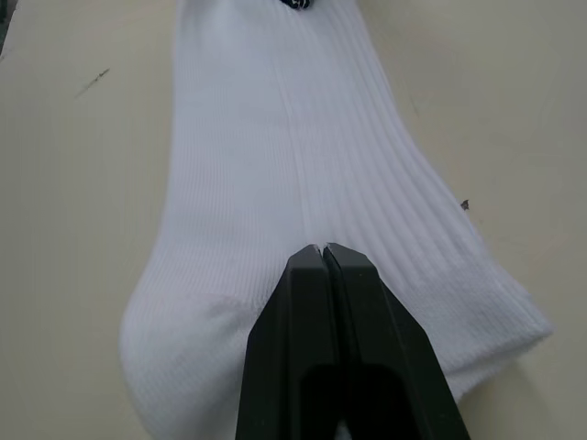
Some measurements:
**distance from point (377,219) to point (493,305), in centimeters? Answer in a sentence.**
It comes to 3.6 centimeters.

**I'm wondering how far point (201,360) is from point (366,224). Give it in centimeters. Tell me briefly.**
Around 5.6 centimeters.

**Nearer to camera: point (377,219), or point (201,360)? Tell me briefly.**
Closer: point (201,360)

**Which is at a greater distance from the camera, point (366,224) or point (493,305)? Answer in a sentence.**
That would be point (366,224).

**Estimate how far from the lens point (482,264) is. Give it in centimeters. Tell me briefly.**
8.9 centimeters or so.

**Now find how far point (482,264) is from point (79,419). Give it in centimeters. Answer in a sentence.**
That's roughly 10.7 centimeters.

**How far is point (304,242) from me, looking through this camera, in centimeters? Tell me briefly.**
Approximately 10.0 centimeters.

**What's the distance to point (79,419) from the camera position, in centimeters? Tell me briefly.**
About 8.8 centimeters from the camera.

